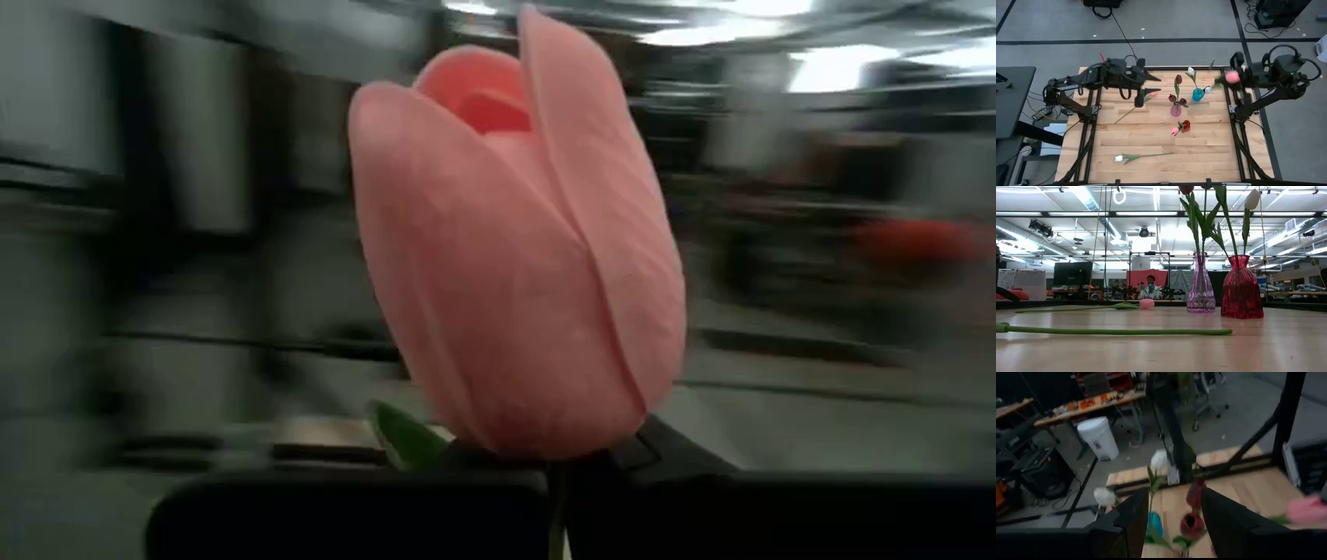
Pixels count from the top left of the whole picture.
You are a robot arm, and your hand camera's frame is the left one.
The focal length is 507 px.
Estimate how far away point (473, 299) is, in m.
0.071
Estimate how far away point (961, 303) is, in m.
3.846
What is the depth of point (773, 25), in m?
4.297
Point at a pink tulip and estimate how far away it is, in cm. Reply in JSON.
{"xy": [522, 249], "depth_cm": 7.1}
